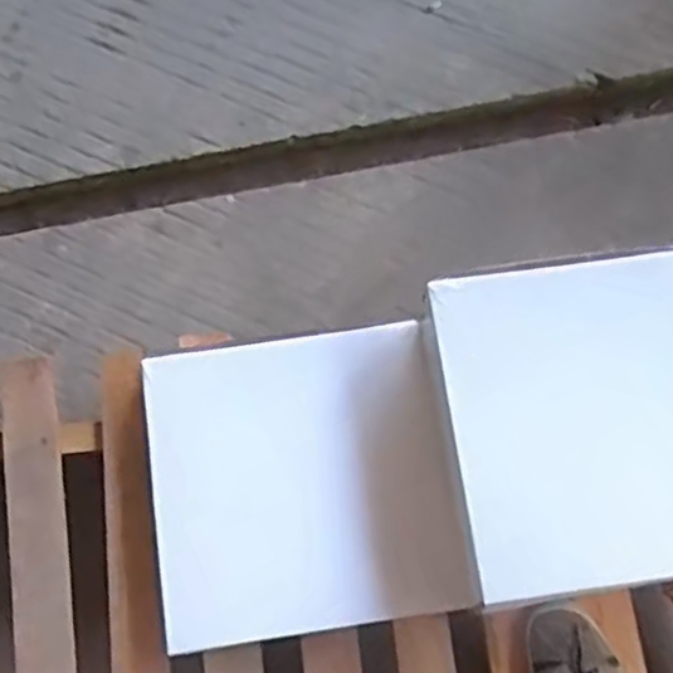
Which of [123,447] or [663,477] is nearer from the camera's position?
[663,477]

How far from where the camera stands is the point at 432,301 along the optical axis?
33.27 inches

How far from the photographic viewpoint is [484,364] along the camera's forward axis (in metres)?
0.86

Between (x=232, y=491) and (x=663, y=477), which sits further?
(x=232, y=491)

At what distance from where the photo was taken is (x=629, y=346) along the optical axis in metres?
0.86

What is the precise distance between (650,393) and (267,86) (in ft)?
2.25

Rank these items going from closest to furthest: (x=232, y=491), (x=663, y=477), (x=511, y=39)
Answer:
(x=663, y=477) < (x=232, y=491) < (x=511, y=39)

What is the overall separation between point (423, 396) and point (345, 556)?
0.619 ft

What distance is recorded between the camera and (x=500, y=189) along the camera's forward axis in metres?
1.16

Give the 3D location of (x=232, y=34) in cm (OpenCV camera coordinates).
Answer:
(-15.2, -43.9, 124.2)

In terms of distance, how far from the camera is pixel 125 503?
37.67 inches

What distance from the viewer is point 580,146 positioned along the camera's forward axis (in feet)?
3.88

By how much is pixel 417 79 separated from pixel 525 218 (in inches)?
10.49

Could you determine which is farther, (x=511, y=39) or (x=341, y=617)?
(x=511, y=39)

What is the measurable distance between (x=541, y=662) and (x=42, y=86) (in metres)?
0.99

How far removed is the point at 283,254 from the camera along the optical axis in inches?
44.62

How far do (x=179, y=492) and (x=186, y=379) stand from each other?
12.4 cm

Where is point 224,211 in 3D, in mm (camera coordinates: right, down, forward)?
(-150, -167, 1146)

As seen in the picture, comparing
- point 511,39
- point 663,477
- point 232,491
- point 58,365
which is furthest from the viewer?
point 511,39

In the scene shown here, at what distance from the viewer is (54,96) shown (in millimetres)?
1200

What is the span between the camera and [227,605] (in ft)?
2.89

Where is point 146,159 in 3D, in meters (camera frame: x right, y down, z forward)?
(-0.263, -0.245, 1.181)

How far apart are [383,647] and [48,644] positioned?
1.197 ft
